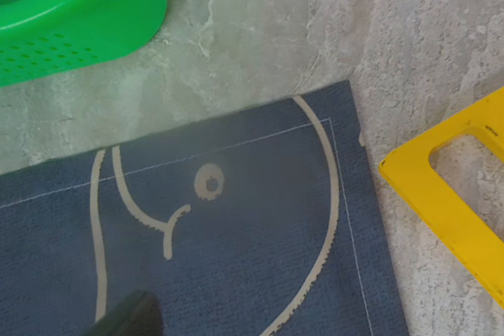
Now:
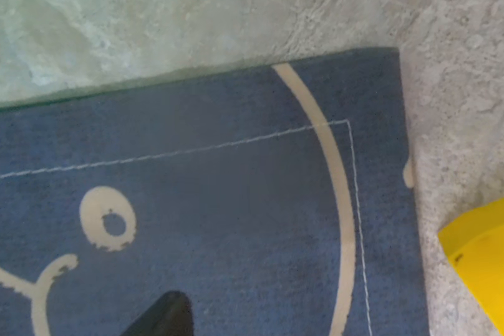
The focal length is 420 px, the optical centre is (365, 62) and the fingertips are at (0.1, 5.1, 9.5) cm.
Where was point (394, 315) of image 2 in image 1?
[362, 215]
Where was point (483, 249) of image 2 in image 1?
[395, 157]
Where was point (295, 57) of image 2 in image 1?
[299, 93]
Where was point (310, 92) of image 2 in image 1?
[309, 106]
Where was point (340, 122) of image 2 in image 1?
[325, 119]
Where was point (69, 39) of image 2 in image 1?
[192, 98]
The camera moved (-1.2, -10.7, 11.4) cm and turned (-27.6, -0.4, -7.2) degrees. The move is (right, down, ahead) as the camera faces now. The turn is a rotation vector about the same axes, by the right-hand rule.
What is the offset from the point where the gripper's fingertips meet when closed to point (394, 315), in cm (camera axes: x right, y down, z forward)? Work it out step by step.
Match in image 1: (362, 215)
Lens distortion: small
Without the rotation = (362, 215) rotated by (27.6, 0.4, 7.2) degrees = (359, 5)
Shift in y = 5 - 315 = -310 px
Pixels from centre = 5 - 62 = -57 px
Depth = (focal length · move down - pixels from centre · move ahead) / shift = (420 · (-10.7) - (-57) · 11.4) / (-310) = (-4494 - (-649.8)) / (-310) = -3844.2 / (-310) = 12.4 cm
Right of the camera ≈ 0.9 cm
Down from the camera ≈ 7.0 cm
From the fingertips = (right, down, depth) - fingertips = (0.9, 7.0, 12.4) - (0.1, 5.1, 9.5) = (0.8, 1.9, 2.9) cm
Between the fingers? no
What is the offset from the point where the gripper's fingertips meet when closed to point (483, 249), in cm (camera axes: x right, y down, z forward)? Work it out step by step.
Match in image 1: (395, 157)
Lens distortion: small
Without the rotation = (395, 157) rotated by (27.6, 0.4, 7.2) degrees = (399, -46)
Shift in y = -46 - 249 = -295 px
Pixels from centre = -46 - 62 = -108 px
Depth = (focal length · move down - pixels from centre · move ahead) / shift = (420 · (-10.7) - (-108) · 11.4) / (-295) = (-4494 - (-1231.2)) / (-295) = -3262.8 / (-295) = 11.1 cm
Right of the camera ≈ 3.1 cm
Down from the camera ≈ 4.6 cm
From the fingertips = (right, down, depth) - fingertips = (3.1, 4.6, 11.1) - (0.1, 5.1, 9.5) = (3.0, -0.5, 1.6) cm
Between the fingers? no
